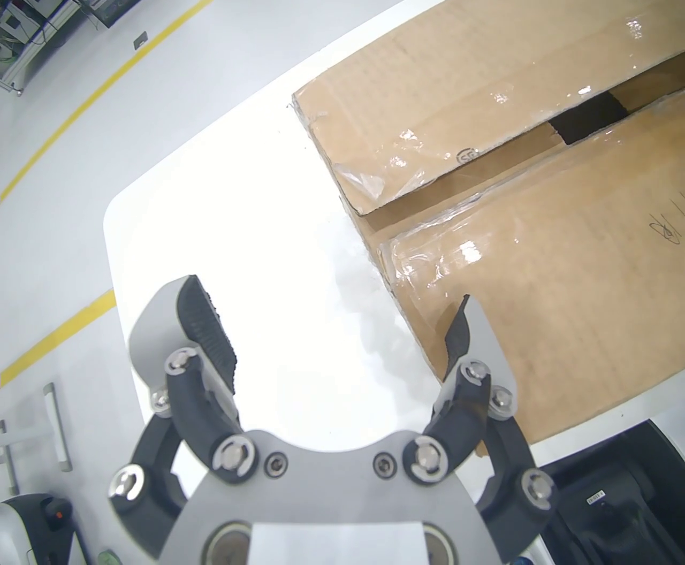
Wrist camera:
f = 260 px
**Estimate the distance from the camera to point x=118, y=266. [millimeters] A rough figure will do. Answer in a sentence.**
Looking through the camera, point x=118, y=266 is about 423 mm away.

**distance camera point x=318, y=133
[millimeters] A rough figure will do. Answer in a sentence.**
From the viewpoint of this photo, point x=318, y=133 is 160 mm away.

**Quick one: how much further out is point x=370, y=5 than point x=589, y=358 (millimeters)? A rough figure will do. Answer in a sentence.**
Relative to the camera, point x=370, y=5 is deeper than point x=589, y=358 by 974 mm.

**If I'm looking through this camera, how far away is point x=444, y=442 (millimeters)? A rough figure will do. Answer in a sentence.**
The estimated depth of point x=444, y=442 from the camera is 64 mm.

**Distance from point x=256, y=357 to point x=261, y=195 (millimeters)? A rough figure will do. Answer in a sentence.**
The Euclidean distance from point x=261, y=195 to point x=256, y=357 measures 224 mm.

**Distance of point x=261, y=195 from the lens (millimeters)? A rough figure will do. Answer in a sentence.**
In camera coordinates, point x=261, y=195 has a depth of 363 mm.

